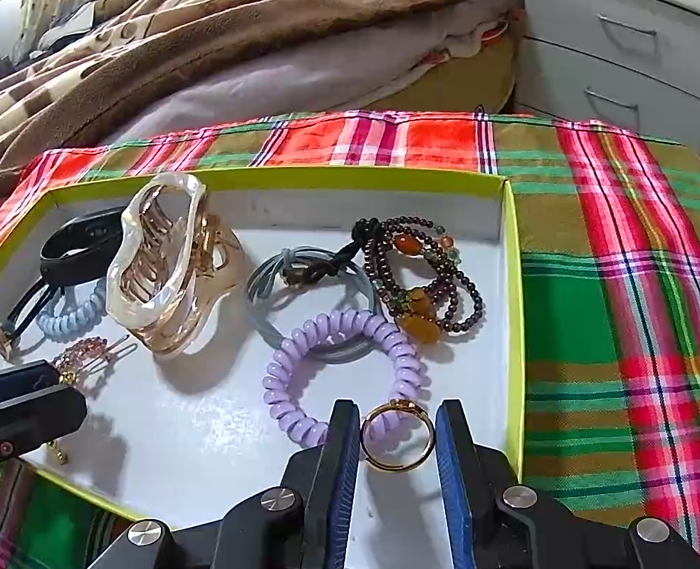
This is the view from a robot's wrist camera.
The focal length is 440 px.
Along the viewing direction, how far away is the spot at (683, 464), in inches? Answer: The spot at (683, 464) sits about 4.2 in away.
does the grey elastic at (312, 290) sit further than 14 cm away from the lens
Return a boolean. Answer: True
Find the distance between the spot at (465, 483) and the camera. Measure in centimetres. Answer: The depth is 7.9 cm.
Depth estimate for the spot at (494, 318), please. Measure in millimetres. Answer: Roughly 158 mm from the viewpoint.
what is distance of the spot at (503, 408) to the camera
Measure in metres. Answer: Somewhere near 0.129 m.
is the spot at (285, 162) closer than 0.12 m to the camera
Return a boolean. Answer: False
